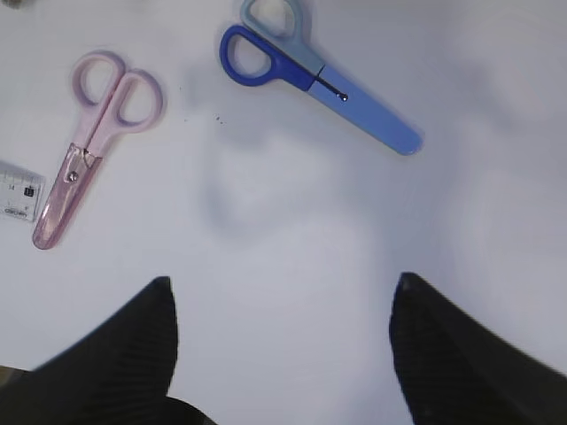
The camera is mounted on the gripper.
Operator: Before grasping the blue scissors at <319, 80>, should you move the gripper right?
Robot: Yes
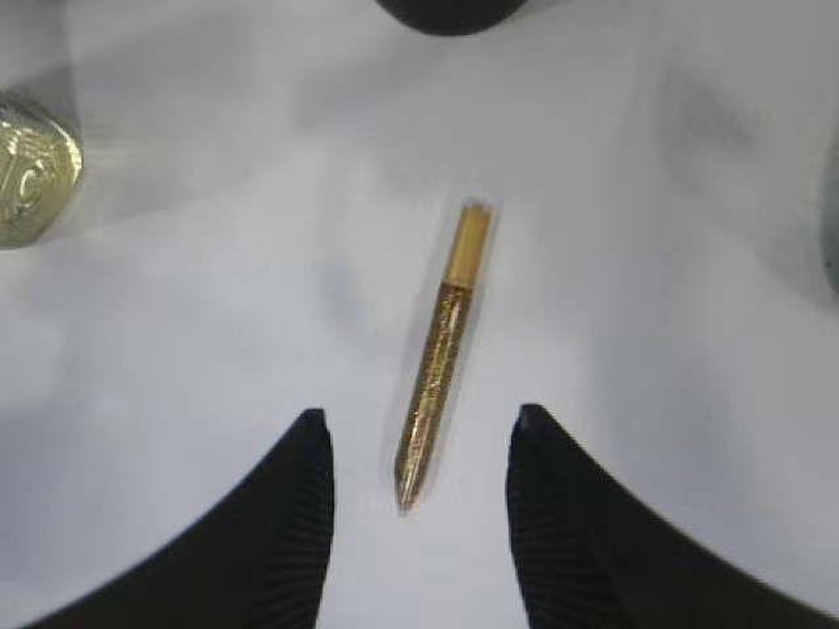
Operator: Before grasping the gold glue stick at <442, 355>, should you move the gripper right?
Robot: Yes
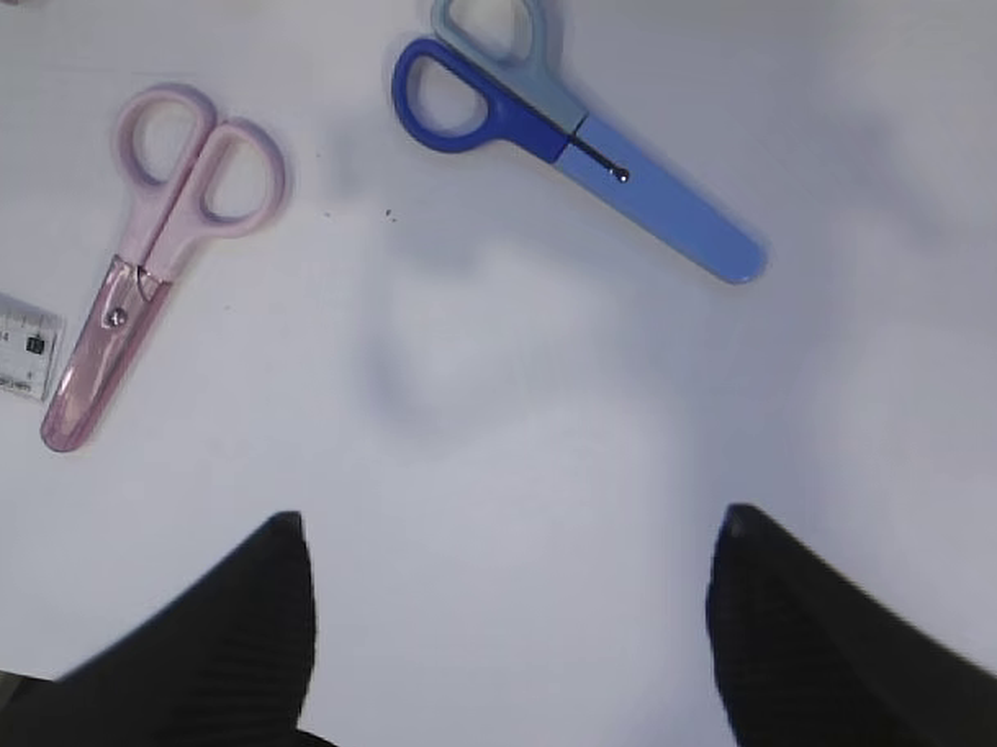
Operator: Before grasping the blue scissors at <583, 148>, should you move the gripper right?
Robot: Yes
